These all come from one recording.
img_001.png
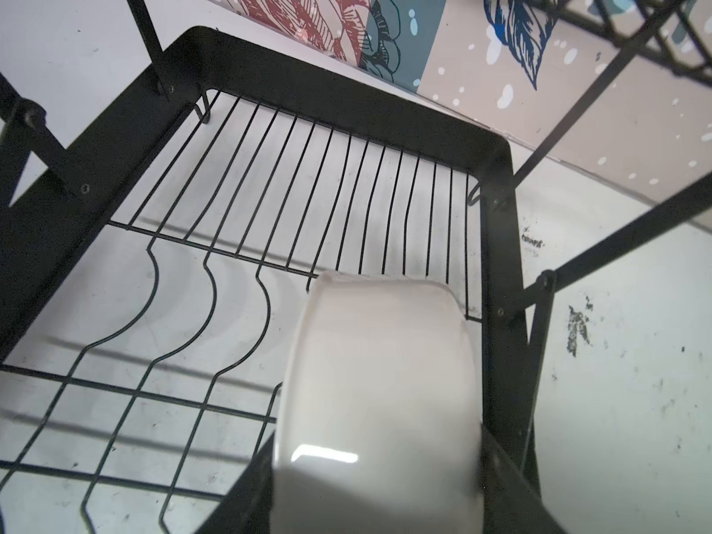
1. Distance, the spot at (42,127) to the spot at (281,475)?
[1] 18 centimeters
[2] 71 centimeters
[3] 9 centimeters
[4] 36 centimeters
[1] 18 centimeters
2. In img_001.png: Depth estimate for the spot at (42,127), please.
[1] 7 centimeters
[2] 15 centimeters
[2] 15 centimeters
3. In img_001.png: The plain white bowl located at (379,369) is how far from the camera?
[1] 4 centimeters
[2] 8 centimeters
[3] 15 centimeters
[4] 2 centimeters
[2] 8 centimeters
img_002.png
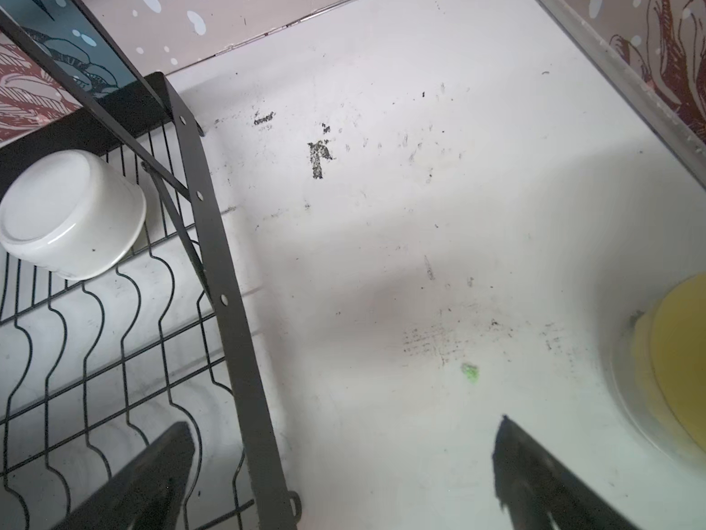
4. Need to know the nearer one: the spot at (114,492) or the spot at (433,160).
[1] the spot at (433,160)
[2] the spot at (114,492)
[2] the spot at (114,492)
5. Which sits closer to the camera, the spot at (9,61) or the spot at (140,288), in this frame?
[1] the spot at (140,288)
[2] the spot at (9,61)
[1] the spot at (140,288)
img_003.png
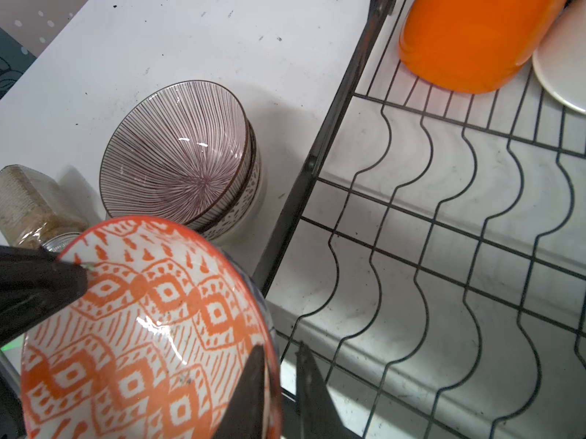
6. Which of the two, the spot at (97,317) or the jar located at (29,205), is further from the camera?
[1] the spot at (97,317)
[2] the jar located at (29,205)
[2] the jar located at (29,205)
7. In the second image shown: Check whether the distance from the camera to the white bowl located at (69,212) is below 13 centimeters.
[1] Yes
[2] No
[2] No
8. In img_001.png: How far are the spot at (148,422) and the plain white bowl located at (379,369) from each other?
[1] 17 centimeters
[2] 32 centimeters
[1] 17 centimeters
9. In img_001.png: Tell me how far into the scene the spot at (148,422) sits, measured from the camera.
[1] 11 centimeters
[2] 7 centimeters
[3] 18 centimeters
[3] 18 centimeters
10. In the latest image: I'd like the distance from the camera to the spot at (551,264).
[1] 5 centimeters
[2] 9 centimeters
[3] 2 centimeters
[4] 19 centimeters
[4] 19 centimeters
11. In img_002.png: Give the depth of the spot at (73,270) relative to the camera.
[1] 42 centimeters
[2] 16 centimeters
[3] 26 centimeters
[3] 26 centimeters
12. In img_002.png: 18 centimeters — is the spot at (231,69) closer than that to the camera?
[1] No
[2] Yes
[1] No
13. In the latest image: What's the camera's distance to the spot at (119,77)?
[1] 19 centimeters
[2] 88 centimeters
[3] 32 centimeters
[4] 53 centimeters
[3] 32 centimeters
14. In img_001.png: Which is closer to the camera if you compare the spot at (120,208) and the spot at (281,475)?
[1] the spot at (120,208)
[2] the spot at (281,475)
[2] the spot at (281,475)
